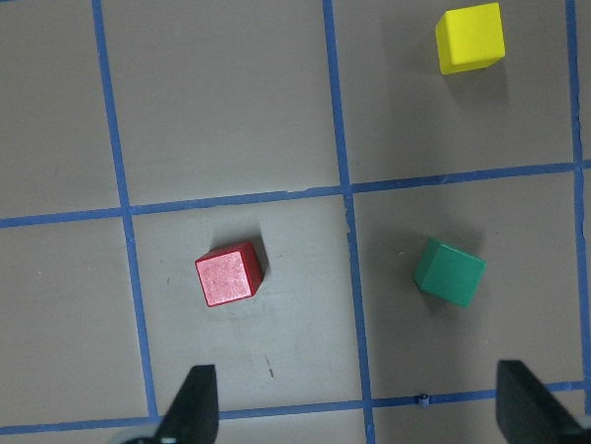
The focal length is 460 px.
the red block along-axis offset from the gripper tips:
28.6 centimetres
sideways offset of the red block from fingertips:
Left by 10.0 centimetres
